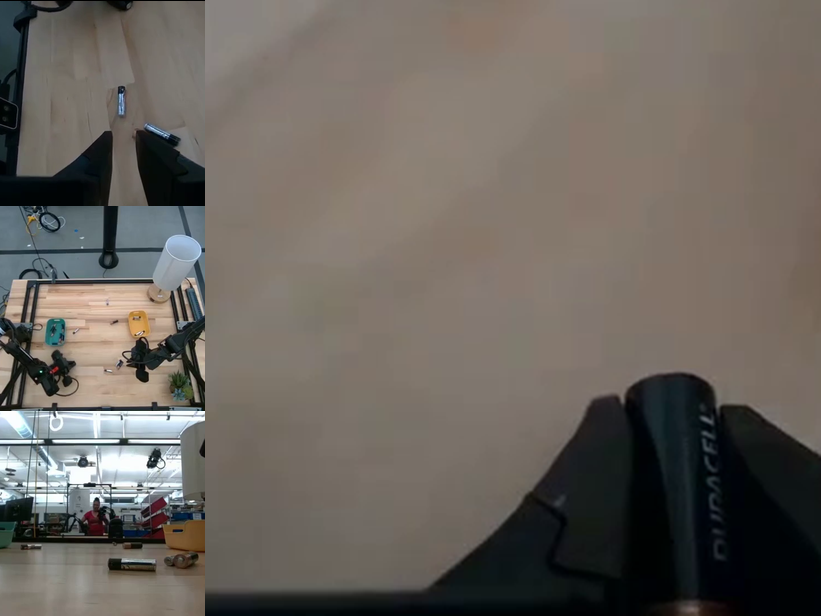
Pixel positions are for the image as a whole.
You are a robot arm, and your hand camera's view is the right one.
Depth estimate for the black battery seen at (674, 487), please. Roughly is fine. Roughly 85 mm from the viewpoint.
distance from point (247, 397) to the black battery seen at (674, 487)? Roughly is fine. That's roughly 70 mm.
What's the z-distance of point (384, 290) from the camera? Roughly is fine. Roughly 128 mm from the viewpoint.
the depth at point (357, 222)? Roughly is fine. About 137 mm.
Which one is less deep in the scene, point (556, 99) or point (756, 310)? Point (756, 310).
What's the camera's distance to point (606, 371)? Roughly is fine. That's 115 mm.
